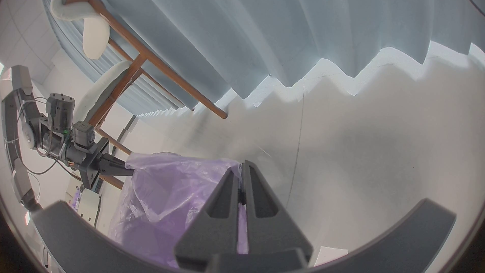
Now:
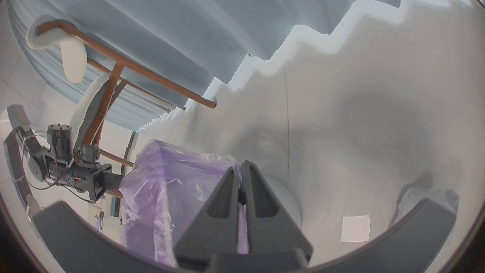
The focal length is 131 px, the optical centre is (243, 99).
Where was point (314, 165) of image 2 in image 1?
[313, 197]
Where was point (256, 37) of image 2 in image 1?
[284, 63]
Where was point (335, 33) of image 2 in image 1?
[359, 76]
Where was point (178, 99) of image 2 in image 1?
[189, 100]
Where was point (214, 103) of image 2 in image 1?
[225, 114]
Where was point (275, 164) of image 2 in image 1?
[277, 189]
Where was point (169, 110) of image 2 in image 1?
[176, 107]
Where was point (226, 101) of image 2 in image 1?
[238, 114]
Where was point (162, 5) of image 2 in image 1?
[199, 9]
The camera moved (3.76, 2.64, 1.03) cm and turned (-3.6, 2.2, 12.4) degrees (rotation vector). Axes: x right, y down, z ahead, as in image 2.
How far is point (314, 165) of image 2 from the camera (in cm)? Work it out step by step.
Match in image 1: (313, 197)
Lens distortion: too large to triangulate
Depth ≈ 21.3 cm
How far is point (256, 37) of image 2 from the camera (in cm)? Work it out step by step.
Match in image 1: (284, 63)
Lens distortion: small
Without the rotation = (284, 63) rotated by (3.6, -2.2, -12.4) degrees = (270, 47)
Parallax in x = 270 - 256 = 14 px
Pixels from centre = 270 - 243 = 27 px
Depth = (focal length × move right - pixels from centre × move ahead) / parallax = (131 × 3.76 - 27 × 1.03) / 14 = (492.56 - 27.81) / 14 = 464.75 / 14 = 33.2 cm
